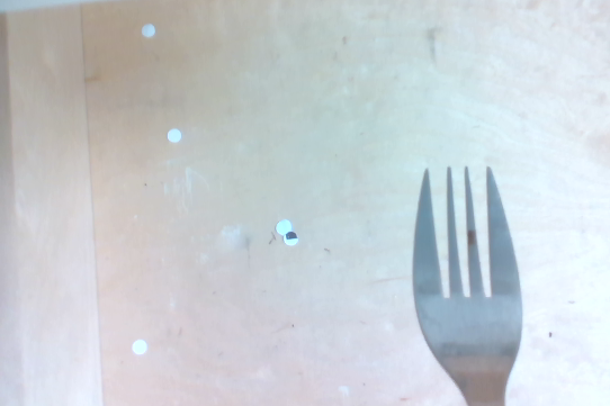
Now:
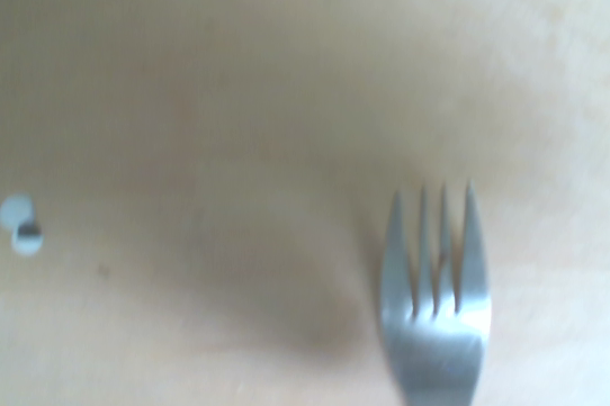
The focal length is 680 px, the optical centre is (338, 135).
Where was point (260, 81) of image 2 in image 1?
[391, 156]
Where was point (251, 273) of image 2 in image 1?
[396, 246]
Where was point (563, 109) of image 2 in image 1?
[533, 158]
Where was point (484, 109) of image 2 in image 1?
[497, 161]
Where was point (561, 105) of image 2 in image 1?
[532, 156]
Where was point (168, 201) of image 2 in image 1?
[354, 216]
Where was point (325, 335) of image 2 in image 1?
[433, 272]
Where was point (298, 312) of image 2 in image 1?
[420, 262]
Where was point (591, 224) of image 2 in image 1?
[551, 210]
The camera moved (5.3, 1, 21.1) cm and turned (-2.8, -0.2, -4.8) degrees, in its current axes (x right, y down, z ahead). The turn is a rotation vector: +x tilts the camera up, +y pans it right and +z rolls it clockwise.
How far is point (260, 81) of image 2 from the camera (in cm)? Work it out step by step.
In image 1: (391, 156)
Lens distortion: small
Corrected for the turn = (391, 156) rotated by (2.8, 0.2, 4.8) degrees = (393, 127)
Parallax in x = 393 - 260 = 133 px
Pixels from centre = 393 - 338 = 55 px
Depth = (focal length * move right - pixels from centre * move ahead) / parallax = (680 * 5.3 - 55 * 21.1) / 133 = (3604 - 1160.5) / 133 = 2443.5 / 133 = 18.4 cm
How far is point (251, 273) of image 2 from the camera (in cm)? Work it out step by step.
In image 1: (396, 246)
Lens distortion: small
Corrected for the turn = (396, 246) rotated by (2.8, 0.2, 4.8) degrees = (390, 217)
Parallax in x = 390 - 251 = 139 px
Pixels from centre = 390 - 338 = 52 px
Depth = (focal length * move right - pixels from centre * move ahead) / parallax = (680 * 5.3 - 52 * 21.1) / 139 = (3604 - 1097.2) / 139 = 2506.8 / 139 = 18.0 cm
